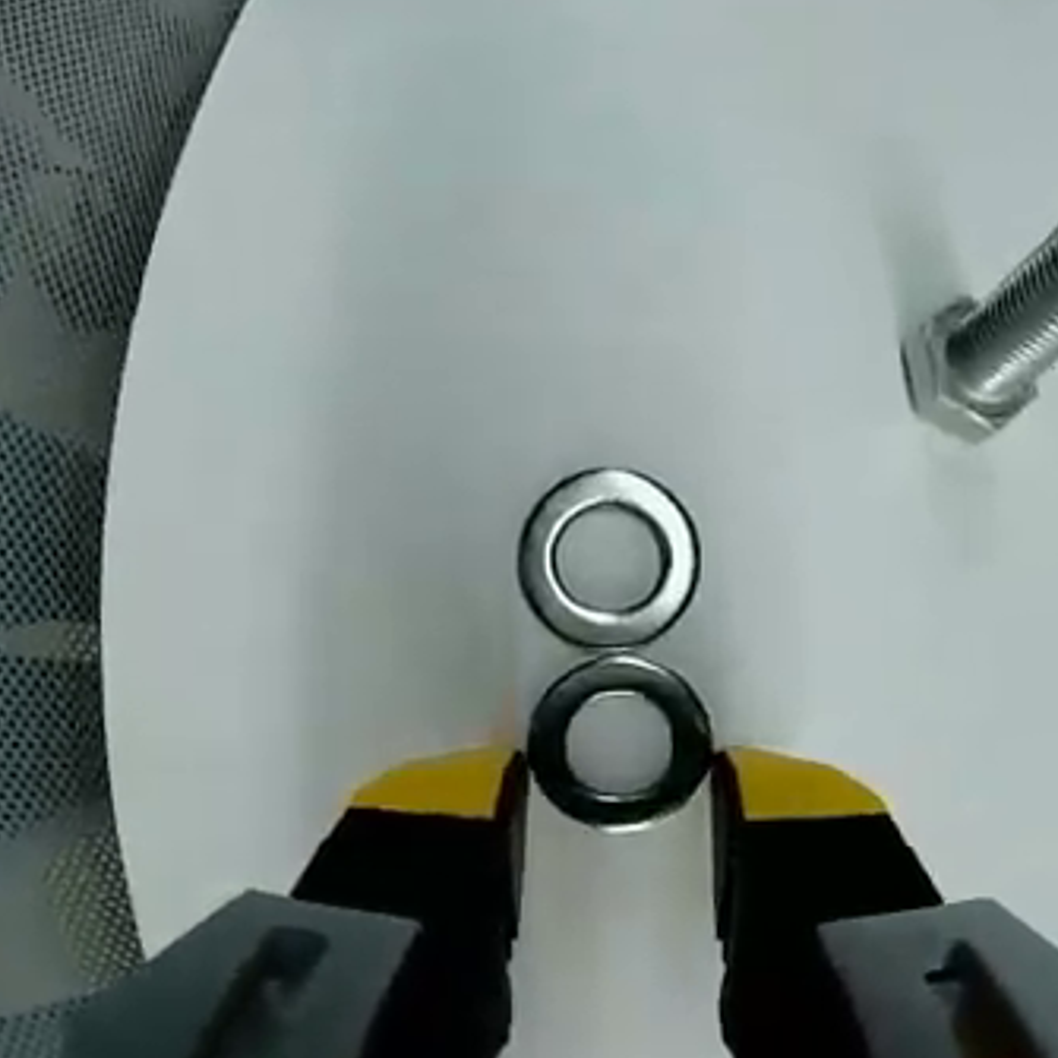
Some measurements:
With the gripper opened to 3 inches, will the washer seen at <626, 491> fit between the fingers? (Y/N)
Y.

